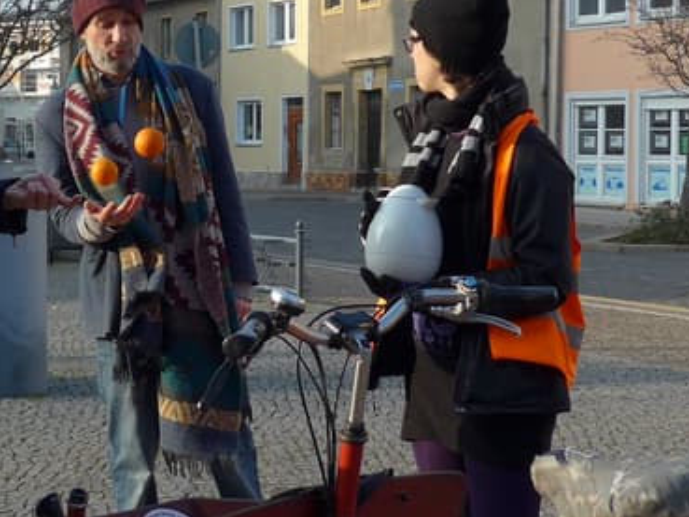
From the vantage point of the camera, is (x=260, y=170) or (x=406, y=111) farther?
(x=260, y=170)

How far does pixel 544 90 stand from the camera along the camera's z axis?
110 feet

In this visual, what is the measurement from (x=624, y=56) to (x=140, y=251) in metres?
28.4

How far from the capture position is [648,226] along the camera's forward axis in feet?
75.4

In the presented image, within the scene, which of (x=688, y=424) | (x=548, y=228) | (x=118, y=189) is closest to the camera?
(x=548, y=228)

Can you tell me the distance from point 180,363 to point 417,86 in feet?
3.32

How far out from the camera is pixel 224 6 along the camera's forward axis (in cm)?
4739

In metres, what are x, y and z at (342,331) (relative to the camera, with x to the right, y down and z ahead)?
(0.00, 0.13, 2.77)

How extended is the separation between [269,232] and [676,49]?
763 centimetres

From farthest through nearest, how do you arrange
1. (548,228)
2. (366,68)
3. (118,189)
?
1. (366,68)
2. (118,189)
3. (548,228)

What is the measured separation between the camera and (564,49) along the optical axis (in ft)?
109

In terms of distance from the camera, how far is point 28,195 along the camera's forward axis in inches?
139

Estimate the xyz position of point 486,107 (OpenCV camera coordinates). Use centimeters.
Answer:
(32, -34, 350)

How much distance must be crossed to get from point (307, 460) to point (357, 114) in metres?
34.7

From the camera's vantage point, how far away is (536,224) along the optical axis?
3380mm

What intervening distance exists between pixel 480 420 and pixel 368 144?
37847mm

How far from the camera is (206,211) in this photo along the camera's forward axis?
4.16 metres

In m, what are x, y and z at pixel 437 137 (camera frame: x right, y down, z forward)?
(0.21, -0.28, 3.53)

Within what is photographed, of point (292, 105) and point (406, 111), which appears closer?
point (406, 111)

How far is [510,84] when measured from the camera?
11.8 ft

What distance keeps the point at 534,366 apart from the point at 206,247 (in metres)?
1.08

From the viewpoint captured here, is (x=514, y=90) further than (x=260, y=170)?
No

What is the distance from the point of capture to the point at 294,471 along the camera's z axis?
676 cm
